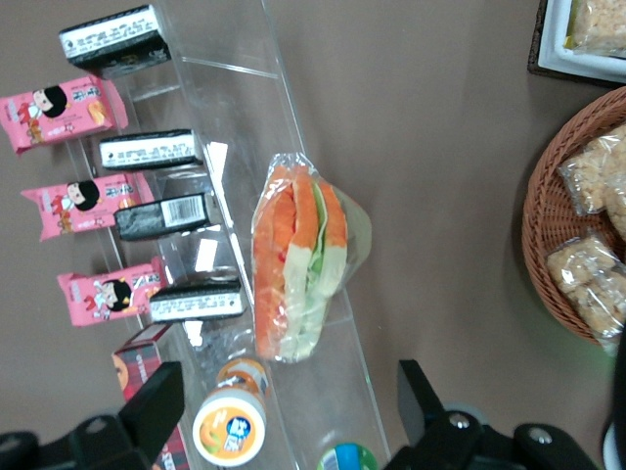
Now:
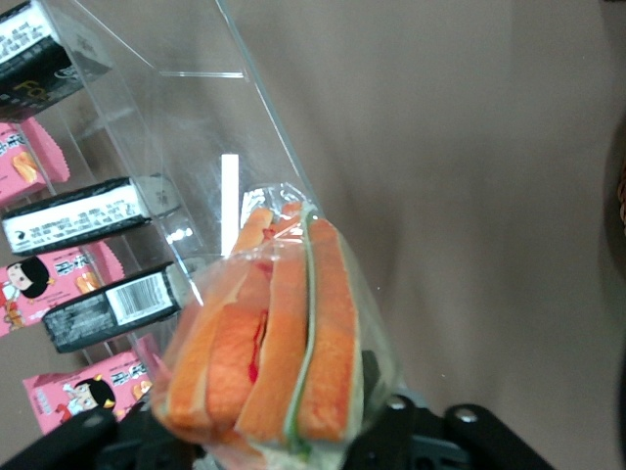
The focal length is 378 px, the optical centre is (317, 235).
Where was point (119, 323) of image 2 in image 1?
[166, 225]
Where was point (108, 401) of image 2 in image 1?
[126, 299]
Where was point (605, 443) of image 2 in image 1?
[489, 395]
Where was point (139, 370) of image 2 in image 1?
[154, 279]
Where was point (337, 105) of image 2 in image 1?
[333, 110]
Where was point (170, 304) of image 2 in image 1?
[203, 217]
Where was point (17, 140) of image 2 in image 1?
[94, 92]
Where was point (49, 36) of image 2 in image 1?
[156, 30]
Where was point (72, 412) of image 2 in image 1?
[97, 303]
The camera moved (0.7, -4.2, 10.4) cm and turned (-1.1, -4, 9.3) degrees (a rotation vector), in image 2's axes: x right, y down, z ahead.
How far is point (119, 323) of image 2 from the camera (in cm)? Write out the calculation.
Same point in image 1: (166, 225)
Lens distortion: small
Corrected for the turn = (166, 225) rotated by (1.1, 4, -9.3) degrees = (195, 240)
Parallax in y = 240 - 323 = -83 px
Pixels from centre = 240 - 235 = 5 px
Depth = (focal length * move down - pixels from centre * move ahead) / parallax = (378 * (-4.2) - 5 * 10.4) / (-83) = (-1587.6 - 52) / (-83) = -1639.6 / (-83) = 19.8 cm
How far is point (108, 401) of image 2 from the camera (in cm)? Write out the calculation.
Same point in image 1: (126, 299)
Lens distortion: small
Corrected for the turn = (126, 299) rotated by (1.1, 4, -9.3) degrees = (170, 317)
Parallax in y = 317 - 401 = -84 px
Pixels from centre = 317 - 235 = 82 px
Depth = (focal length * move down - pixels from centre * move ahead) / parallax = (378 * (-4.2) - 82 * 10.4) / (-84) = (-1587.6 - 852.8) / (-84) = -2440.4 / (-84) = 29.1 cm
